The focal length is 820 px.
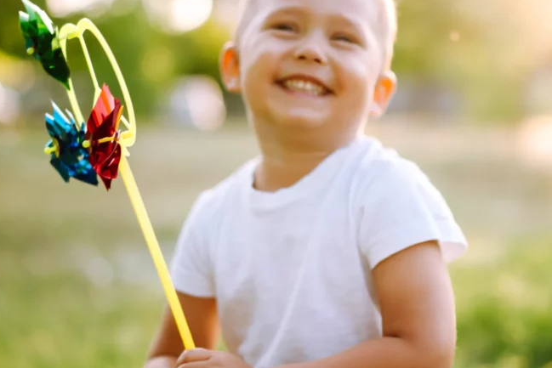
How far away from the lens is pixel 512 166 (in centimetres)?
1107

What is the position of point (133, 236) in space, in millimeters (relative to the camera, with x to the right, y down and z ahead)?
(-1077, 399, 6309)

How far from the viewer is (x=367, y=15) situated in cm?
141

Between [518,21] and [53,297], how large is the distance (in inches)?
258

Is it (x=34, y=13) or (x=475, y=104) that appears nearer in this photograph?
(x=34, y=13)

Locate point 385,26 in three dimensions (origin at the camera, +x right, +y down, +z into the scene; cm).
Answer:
(20, -28, 147)

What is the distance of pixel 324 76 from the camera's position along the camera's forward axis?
1.37 m

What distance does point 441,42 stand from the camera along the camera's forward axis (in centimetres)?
947

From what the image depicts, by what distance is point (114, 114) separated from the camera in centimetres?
123

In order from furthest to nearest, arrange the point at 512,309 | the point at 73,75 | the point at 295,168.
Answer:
the point at 73,75, the point at 512,309, the point at 295,168

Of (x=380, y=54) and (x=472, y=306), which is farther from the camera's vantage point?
(x=472, y=306)

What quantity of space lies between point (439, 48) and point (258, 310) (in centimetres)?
910

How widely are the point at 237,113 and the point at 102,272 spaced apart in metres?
23.3

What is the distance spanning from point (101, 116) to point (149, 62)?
63.2 ft

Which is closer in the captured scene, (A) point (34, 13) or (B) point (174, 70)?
(A) point (34, 13)

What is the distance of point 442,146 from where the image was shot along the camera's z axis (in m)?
14.3

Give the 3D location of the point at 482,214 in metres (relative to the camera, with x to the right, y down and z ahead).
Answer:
(1.76, 0.26, 6.94)

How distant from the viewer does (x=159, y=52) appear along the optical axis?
2057cm

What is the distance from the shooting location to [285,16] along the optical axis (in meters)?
1.40

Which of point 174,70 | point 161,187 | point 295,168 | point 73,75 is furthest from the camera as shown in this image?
point 174,70

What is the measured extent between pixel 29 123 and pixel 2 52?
17.8 ft

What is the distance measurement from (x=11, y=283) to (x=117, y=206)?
3.27m

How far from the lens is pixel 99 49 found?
1468 centimetres
